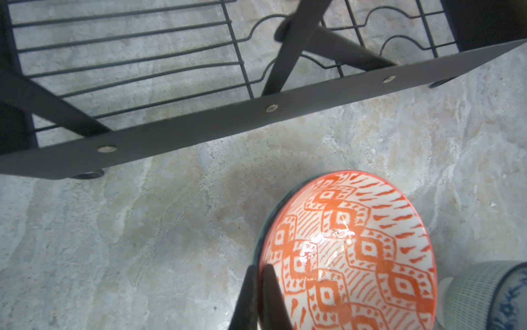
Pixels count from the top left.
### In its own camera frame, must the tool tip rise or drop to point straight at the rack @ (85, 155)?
up

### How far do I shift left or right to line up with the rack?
3.5 inches to the left

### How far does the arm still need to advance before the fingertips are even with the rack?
1.0 inches

